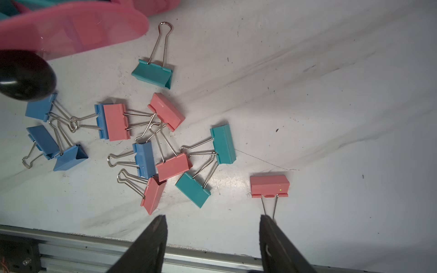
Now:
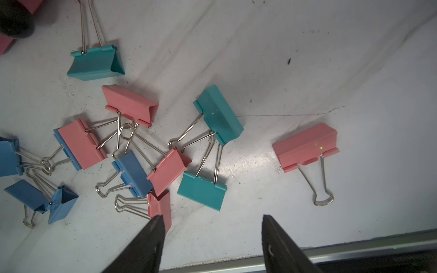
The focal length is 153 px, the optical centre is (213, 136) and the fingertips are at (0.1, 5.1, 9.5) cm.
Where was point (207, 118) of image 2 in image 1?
[215, 142]
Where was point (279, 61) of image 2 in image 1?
[271, 128]
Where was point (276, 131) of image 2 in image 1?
[255, 169]
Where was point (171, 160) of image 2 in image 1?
[179, 160]
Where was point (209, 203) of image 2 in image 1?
[195, 200]
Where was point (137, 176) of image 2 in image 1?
[148, 162]
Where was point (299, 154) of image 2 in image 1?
[264, 189]
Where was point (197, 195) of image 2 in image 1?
[188, 191]
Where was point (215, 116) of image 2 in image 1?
[221, 143]
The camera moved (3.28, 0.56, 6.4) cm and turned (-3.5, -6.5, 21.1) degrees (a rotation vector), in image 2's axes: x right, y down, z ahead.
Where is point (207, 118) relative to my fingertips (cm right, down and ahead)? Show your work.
In image 1: (215, 142)
Lens distortion: small
Without the rotation = (215, 142) rotated by (3.5, 6.5, -21.1) degrees = (232, 129)
Disparity in x = 232 - 207 = 25 px
Pixels from centre = 232 - 213 = 19 px
Depth = (focal length * move right - pixels from centre * move ahead) / disparity = (153 * 3.28 - 19 * 6.4) / 25 = (501.84 - 121.6) / 25 = 380.24 / 25 = 15.2 cm
Right of the camera = (x - centre x) * depth / focal length = (207 - 213) * 15.2 / 153 = -0.6 cm
Down from the camera = (y - centre y) * depth / focal length = (118 - 136) * 15.2 / 153 = -1.8 cm
Offset = (right, down, depth) - fingertips = (-0.6, -1.8, 15.2) - (0.1, 5.1, 9.5) = (-0.7, -6.9, 5.7) cm
Between the fingers? no
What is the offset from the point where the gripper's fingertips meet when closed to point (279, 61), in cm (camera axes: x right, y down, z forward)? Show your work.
In image 1: (271, 128)
Lens distortion: small, but non-square pixels can throw off triangulation
Depth ~ 13.5 cm
Right of the camera ~ 5.9 cm
Down from the camera ~ -6.1 cm
Offset = (right, down, depth) - fingertips = (5.9, -6.1, 13.5) - (0.1, 5.1, 9.5) = (5.8, -11.2, 4.0) cm
Between the fingers? no
